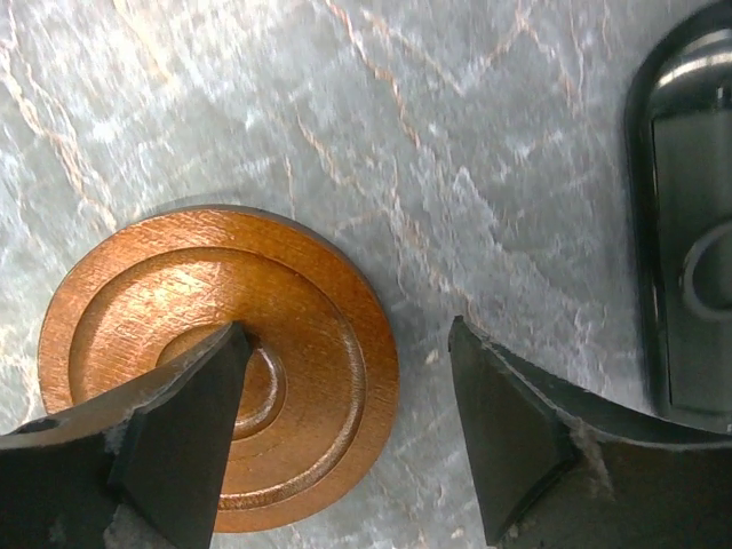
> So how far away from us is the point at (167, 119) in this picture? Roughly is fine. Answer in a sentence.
The range from the camera to the point at (167, 119) is 14 centimetres.
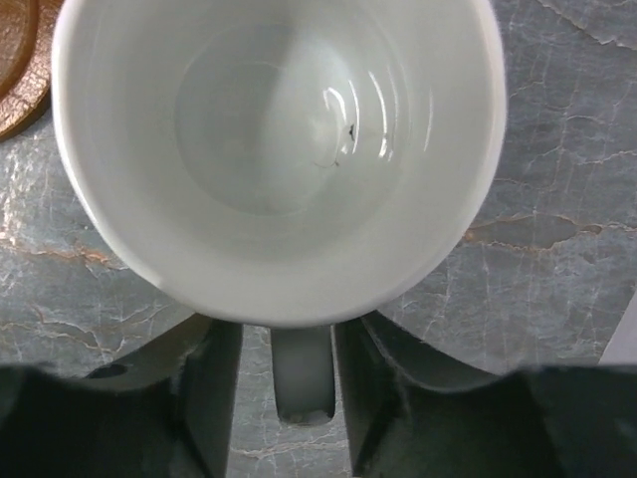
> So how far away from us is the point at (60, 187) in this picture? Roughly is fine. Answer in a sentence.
The range from the camera to the point at (60, 187) is 16 centimetres.
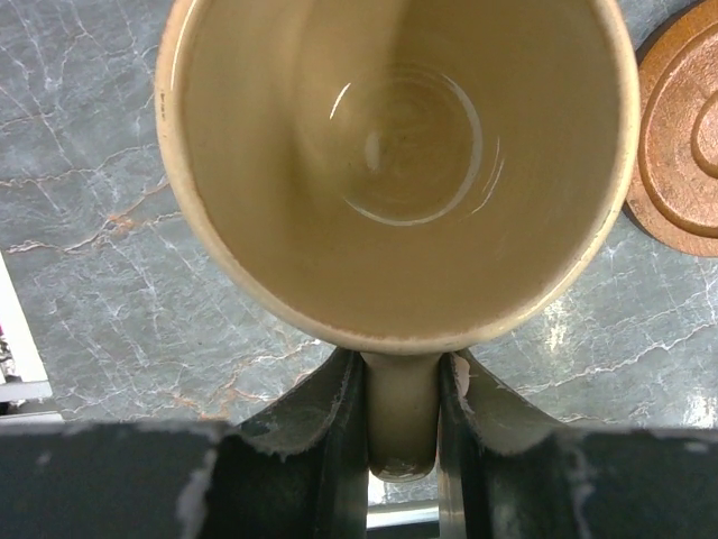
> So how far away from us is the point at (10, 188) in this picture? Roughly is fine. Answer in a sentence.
The range from the camera to the point at (10, 188) is 21 centimetres.
